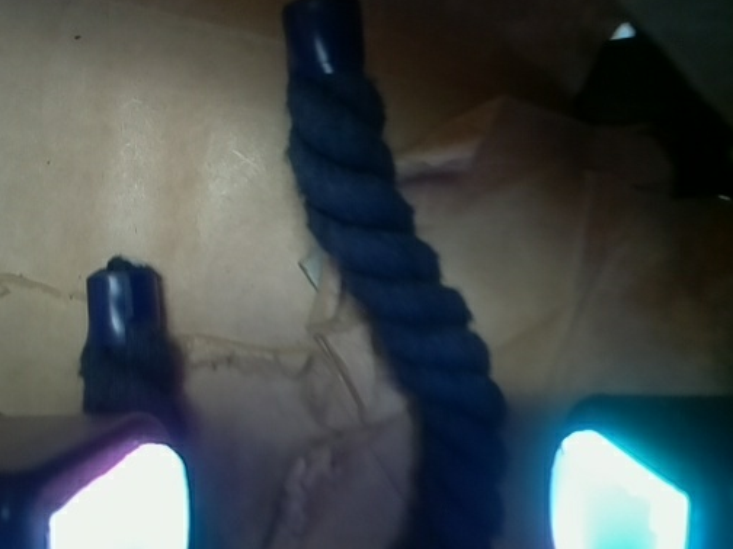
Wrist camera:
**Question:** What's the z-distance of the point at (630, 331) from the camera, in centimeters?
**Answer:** About 10.5 centimeters.

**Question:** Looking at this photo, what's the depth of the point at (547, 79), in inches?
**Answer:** About 4.2 inches.

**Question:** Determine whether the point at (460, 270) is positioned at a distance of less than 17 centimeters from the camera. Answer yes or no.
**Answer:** Yes.

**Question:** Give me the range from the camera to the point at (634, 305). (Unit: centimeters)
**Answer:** About 10.6 centimeters.

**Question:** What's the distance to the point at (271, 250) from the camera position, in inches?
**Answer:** About 3.9 inches.

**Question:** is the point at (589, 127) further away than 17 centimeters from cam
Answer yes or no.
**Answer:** No.

